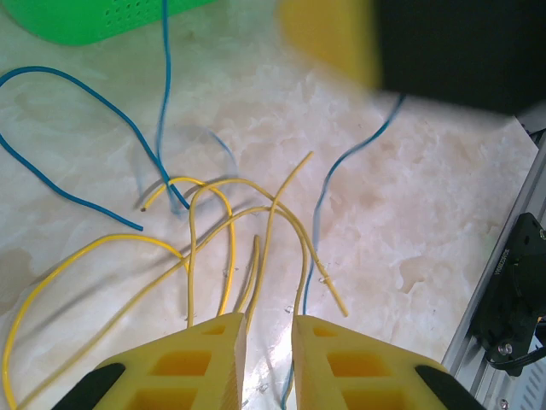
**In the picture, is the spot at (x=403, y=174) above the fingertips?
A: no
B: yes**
B

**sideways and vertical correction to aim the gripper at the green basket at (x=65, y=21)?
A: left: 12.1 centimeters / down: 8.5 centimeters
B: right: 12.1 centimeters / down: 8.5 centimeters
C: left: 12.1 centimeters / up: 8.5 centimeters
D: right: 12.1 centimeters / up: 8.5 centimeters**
C

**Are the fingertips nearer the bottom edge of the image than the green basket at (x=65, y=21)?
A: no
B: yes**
B

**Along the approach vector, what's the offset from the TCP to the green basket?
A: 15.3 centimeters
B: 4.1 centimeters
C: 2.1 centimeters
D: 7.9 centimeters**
A

